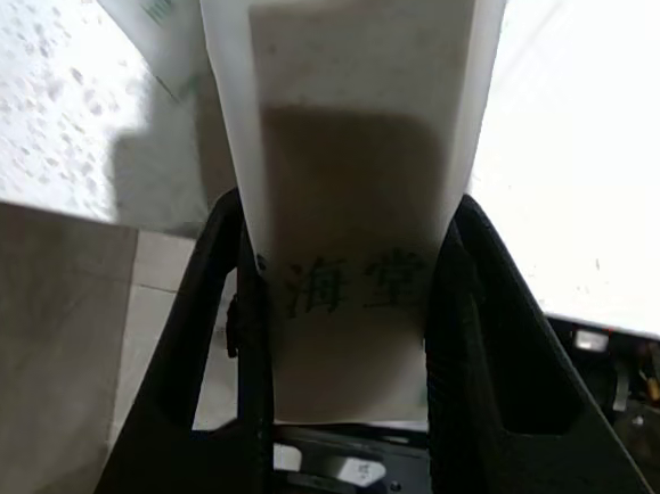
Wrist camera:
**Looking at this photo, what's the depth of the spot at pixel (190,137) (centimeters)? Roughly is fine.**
About 25 centimeters

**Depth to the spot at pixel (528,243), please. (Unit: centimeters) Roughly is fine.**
About 26 centimeters

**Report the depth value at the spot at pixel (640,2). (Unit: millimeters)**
About 237 millimeters

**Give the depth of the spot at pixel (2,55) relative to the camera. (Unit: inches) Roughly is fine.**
About 10 inches

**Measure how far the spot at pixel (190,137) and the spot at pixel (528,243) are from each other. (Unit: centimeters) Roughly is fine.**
About 12 centimeters

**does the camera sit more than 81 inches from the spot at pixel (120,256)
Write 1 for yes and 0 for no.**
0

